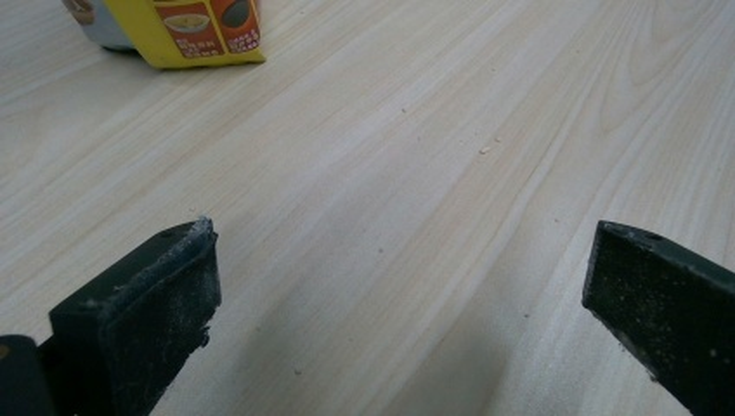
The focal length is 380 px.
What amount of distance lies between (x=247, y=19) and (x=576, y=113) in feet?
0.48

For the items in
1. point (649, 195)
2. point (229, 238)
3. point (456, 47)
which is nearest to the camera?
point (229, 238)

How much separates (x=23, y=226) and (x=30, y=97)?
0.06 metres

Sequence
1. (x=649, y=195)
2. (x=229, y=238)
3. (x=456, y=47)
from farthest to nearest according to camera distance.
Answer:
(x=456, y=47)
(x=649, y=195)
(x=229, y=238)

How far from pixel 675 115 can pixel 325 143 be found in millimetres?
160

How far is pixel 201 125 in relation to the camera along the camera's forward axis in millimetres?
149

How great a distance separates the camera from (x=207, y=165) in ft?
0.46

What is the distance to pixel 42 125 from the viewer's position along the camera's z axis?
0.474 feet

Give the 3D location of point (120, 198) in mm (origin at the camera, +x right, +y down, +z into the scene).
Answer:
(-86, -3, 131)

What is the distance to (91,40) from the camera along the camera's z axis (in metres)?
0.17

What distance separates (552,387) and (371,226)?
0.07m

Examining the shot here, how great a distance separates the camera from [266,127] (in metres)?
0.15

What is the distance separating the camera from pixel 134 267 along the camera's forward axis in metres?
0.06

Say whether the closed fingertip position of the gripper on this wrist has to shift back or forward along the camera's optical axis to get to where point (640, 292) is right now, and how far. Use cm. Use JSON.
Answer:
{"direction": "back", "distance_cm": 3.8}

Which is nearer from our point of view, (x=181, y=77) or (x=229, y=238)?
(x=229, y=238)

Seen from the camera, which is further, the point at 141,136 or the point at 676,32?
the point at 676,32

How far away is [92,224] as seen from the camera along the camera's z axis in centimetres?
12.6

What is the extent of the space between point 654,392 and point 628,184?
0.08m

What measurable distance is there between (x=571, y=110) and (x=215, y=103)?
155 millimetres

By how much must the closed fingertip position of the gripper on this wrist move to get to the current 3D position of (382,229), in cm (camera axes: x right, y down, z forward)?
(-0.5, 0.1, 2.0)

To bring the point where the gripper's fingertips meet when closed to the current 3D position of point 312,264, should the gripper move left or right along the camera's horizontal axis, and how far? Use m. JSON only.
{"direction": "left", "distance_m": 0.028}

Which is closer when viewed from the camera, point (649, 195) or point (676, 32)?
point (649, 195)

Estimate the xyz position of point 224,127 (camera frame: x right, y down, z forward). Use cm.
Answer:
(-5.6, -3.2, 15.0)

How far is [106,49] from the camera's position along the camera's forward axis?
167 millimetres

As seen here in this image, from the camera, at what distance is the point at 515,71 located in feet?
0.58

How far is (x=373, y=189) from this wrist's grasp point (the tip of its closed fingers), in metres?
0.03

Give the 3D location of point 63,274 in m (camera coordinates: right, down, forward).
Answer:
(-0.095, 0.021, 0.117)
